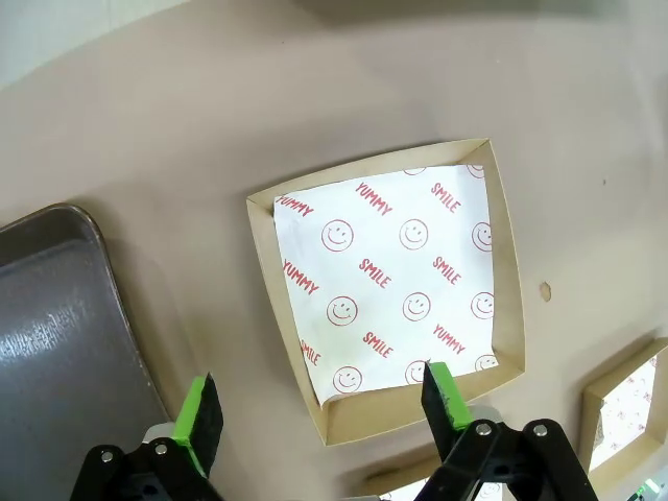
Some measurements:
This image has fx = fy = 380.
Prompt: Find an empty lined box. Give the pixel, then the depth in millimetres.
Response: [391, 283], 216mm

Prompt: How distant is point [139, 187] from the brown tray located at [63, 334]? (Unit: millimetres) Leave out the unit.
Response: 110

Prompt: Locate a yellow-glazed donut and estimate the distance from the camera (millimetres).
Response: Yellow-glazed donut not found.

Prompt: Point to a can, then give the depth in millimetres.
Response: No can visible.

